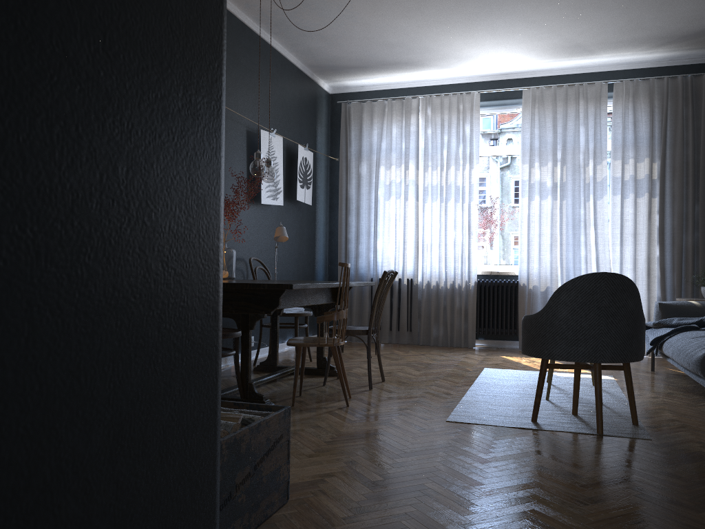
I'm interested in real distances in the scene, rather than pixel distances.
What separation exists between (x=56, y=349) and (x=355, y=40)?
537 cm

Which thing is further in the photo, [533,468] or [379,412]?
[379,412]

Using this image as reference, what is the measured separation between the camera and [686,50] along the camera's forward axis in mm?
5927

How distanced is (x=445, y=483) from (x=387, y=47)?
4.73 meters

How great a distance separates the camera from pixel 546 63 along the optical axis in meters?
6.35

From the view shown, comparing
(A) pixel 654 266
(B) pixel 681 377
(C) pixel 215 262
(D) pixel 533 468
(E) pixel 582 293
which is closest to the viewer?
(C) pixel 215 262

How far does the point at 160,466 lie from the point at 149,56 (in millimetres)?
835

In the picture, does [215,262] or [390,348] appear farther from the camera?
[390,348]

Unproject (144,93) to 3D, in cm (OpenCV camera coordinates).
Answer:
(-41, -36, 120)

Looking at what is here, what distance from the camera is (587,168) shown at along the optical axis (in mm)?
6226

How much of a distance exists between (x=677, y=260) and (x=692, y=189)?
693mm

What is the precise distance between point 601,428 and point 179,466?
238 centimetres

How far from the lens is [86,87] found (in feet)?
3.45

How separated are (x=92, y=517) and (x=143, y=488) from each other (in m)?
0.14

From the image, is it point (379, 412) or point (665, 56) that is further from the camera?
point (665, 56)

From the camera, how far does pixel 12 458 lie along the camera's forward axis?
3.02 feet

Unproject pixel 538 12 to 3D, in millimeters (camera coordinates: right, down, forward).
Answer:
(1559, -2194, 5111)

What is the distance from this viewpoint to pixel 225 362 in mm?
5021

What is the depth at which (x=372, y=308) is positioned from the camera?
4182mm

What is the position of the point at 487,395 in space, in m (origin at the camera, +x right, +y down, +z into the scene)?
(0.88, 0.79, 3.97)

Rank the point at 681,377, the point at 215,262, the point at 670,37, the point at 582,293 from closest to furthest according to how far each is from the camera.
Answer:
the point at 215,262 < the point at 582,293 < the point at 681,377 < the point at 670,37

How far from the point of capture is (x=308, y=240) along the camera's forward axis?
6.77m

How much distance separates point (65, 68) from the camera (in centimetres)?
101
